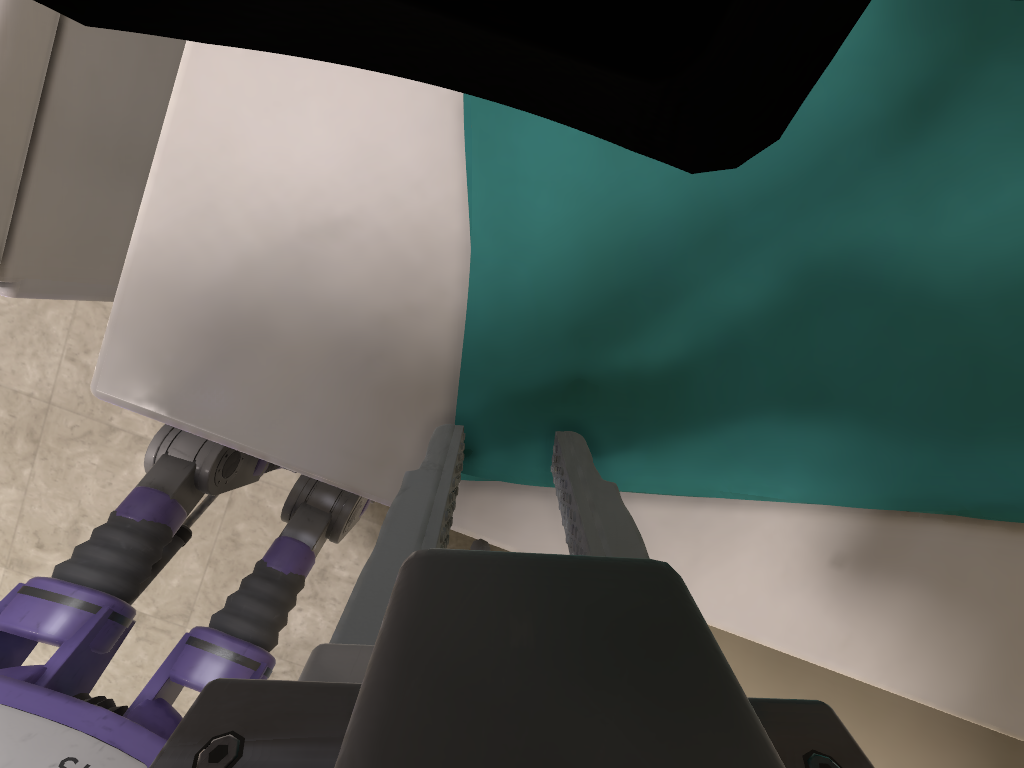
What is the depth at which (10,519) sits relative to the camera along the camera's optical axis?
1.058 m

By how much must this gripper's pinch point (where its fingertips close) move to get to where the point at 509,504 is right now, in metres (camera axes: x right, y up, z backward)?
(0.000, -0.029, -0.023)

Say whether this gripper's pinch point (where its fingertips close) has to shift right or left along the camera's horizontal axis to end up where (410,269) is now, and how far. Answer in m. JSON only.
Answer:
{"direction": "left", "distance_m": 0.040}

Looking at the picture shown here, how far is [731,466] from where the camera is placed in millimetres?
181

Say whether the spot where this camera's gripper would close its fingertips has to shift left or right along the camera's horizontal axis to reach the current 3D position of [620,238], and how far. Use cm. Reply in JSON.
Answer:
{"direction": "right", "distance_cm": 4.5}

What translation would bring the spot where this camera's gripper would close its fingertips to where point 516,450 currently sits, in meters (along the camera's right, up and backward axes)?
(0.003, -0.003, -0.009)

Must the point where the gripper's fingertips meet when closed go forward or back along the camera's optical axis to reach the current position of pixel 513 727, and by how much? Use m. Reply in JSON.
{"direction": "back", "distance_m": 0.137}

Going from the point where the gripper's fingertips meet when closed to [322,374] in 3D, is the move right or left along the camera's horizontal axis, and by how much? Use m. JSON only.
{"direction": "left", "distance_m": 0.078}

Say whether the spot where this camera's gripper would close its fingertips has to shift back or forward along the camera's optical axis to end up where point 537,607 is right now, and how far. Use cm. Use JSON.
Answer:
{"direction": "back", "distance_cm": 12.6}

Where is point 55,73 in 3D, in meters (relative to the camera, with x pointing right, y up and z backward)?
(-0.190, 0.130, -0.179)

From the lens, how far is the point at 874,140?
169mm

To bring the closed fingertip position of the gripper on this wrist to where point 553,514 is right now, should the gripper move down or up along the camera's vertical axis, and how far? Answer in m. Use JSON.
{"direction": "down", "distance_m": 0.034}

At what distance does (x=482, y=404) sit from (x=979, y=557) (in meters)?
0.244

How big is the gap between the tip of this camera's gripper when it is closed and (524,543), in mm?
54

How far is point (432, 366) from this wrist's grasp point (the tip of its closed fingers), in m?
0.047

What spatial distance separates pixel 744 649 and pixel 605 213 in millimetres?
709

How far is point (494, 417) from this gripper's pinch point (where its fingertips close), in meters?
0.017

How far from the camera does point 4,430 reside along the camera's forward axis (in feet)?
3.358

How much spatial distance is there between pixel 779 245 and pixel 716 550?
5.33 inches

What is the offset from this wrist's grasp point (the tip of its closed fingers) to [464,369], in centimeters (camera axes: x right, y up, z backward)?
(-1.8, 3.1, -1.0)
